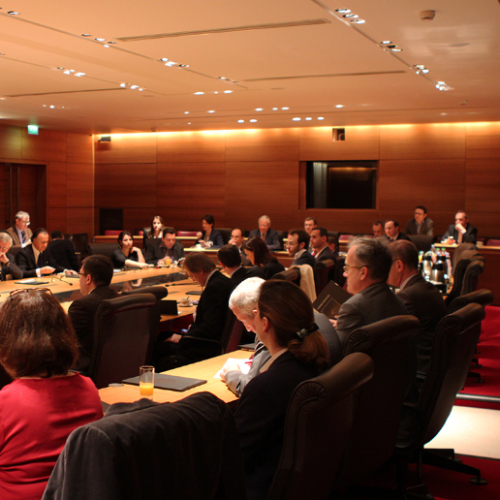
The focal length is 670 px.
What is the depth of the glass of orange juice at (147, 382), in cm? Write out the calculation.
Edges: (146, 365), (146, 396)
Physical size ≈ 14.2 cm
Apparent size = 396 - 365 = 31 px
Distance from the camera = focal length × physical size / apparent size = 670 × 14.2 / 31 = 306.9 cm
